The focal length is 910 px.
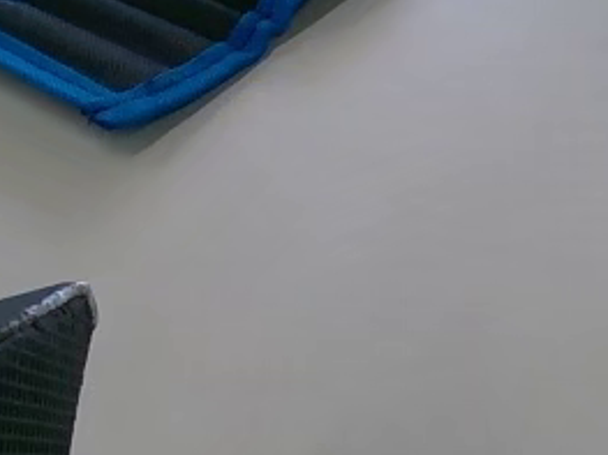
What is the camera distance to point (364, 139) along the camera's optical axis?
8.53 inches

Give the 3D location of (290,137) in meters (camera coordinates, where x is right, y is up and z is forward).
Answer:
(-0.003, 0.022, 0.221)

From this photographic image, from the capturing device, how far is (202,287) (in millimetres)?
185

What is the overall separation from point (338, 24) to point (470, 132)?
6.4 centimetres

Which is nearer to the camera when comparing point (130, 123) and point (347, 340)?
point (347, 340)

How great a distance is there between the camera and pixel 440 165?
0.679ft

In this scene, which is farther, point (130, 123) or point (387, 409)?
point (130, 123)

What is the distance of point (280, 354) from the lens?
170mm

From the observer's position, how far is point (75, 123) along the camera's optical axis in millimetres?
235

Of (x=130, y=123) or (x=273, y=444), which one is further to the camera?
(x=130, y=123)

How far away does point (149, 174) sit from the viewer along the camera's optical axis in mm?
216

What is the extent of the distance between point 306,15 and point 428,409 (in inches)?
5.73

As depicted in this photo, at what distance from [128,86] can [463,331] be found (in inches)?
4.53

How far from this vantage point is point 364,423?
0.16m

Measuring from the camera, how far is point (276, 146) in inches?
8.61

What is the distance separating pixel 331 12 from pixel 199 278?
4.37 inches

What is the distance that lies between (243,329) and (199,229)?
0.03 meters

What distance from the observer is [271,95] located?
0.773ft

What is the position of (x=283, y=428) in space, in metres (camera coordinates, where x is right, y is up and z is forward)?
(-0.004, -0.035, 0.157)

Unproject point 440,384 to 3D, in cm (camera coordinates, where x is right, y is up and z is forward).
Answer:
(2.4, -2.8, 16.0)

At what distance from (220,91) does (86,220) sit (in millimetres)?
56
